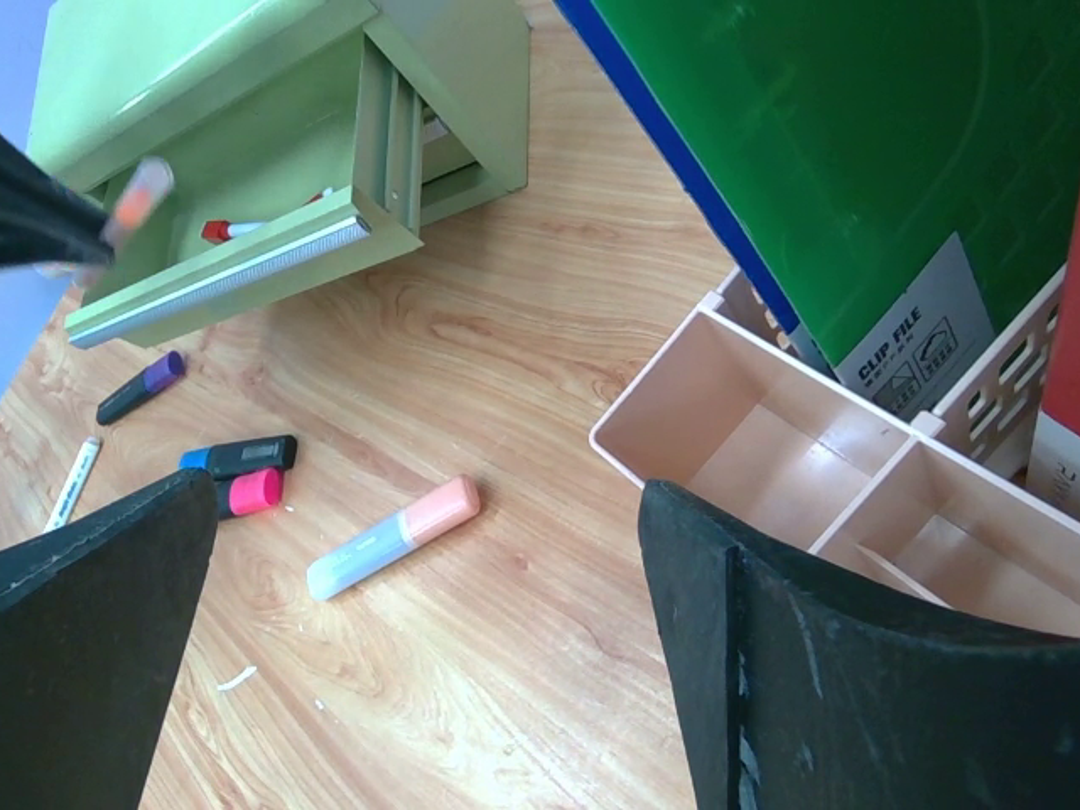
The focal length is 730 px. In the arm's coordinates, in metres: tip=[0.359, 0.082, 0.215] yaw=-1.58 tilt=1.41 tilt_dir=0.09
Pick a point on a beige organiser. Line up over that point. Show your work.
Beige organiser: at (874, 490)
Spot straight below the gripper: (697, 645)
Gap right in the image ≈ 0.079 m
Gap up in the image ≈ 0.021 m
Image right, in the arm's axes = (cos(yaw), sin(yaw)) = (cos(-1.58), sin(-1.58)) = (-0.009, -1.000)
Image up, in the arm's axes = (-sin(yaw), cos(yaw)) = (1.000, -0.009)
Move = gap right × image right + gap up × image up = 0.079 × (-0.009, -1.000) + 0.021 × (1.000, -0.009) = (0.020, -0.079) m
Target = tip + move = (0.359, 0.082) + (0.020, -0.079) = (0.379, 0.003) m
Length of the move = √(0.020² + (-0.079)²) = 0.081 m
Lined up to begin with (within 0.02 m)? 0.081 ≥ 0.02, so no
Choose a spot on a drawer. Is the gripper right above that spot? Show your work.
Drawer: at (319, 134)
Spot straight below the gripper: (697, 645)
Gap right in the image ≈ -0.159 m
Gap up in the image ≈ 0.309 m
Image right, in the arm's axes = (cos(yaw), sin(yaw)) = (cos(-1.58), sin(-1.58)) = (-0.009, -1.000)
Image up, in the arm's axes = (-sin(yaw), cos(yaw)) = (1.000, -0.009)
Move = gap right × image right + gap up × image up = -0.159 × (-0.009, -1.000) + 0.309 × (1.000, -0.009) = (0.310, 0.156) m
Target = tip + move = (0.359, 0.082) + (0.310, 0.156) = (0.669, 0.238) m
Length of the move = √(0.310² + 0.156²) = 0.347 m
Lined up (within 0.02 m)? 0.347 ≥ 0.02, so no
